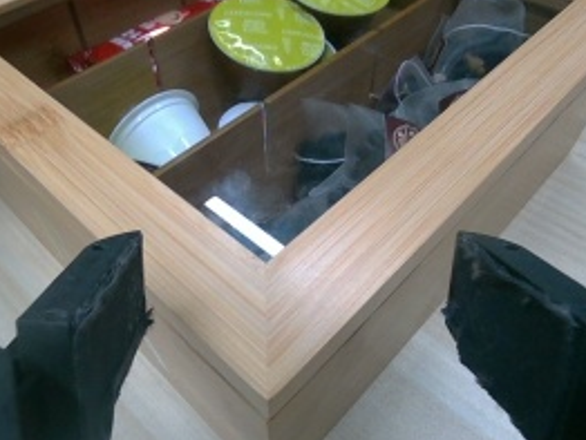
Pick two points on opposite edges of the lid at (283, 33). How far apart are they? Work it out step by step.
Actual span ≈ 5.2 cm
Edge pixels: (211, 33), (323, 33)
Apparent span = 323 − 211 = 112 px
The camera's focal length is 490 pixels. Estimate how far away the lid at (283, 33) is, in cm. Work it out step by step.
Distance = focal length × actual span ÷ apparent span = 490 × 5.2 ÷ 112 = 22.8 cm
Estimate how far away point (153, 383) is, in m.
0.188
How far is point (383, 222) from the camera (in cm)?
12.2
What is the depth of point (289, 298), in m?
0.109
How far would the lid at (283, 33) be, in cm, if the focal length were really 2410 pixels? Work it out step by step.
Distance = focal length × actual span ÷ apparent span = 2410 × 5.2 ÷ 112 = 111.9 cm
